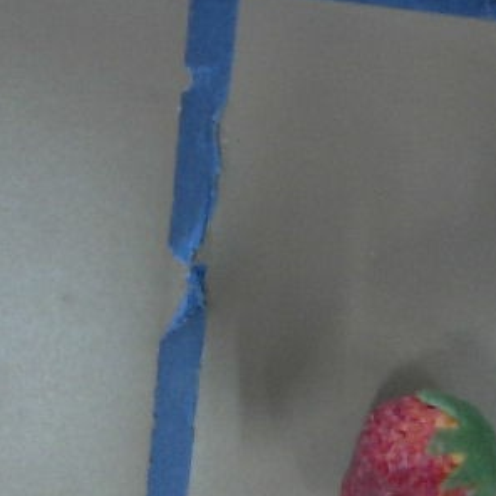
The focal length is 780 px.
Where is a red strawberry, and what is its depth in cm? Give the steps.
Pixel: (424, 476)
Opposite edges: (357, 442), (495, 492)
Apparent size = sqrt((495 - 357)^2 + (492 - 442)^2) = 147 px
Physical size ≈ 3.0 cm
Distance = focal length * physical size / apparent size = 780 * 3.0 / 147 = 15.9 cm
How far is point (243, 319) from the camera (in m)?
0.175
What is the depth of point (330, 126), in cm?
16.6
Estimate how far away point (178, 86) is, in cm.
16.2
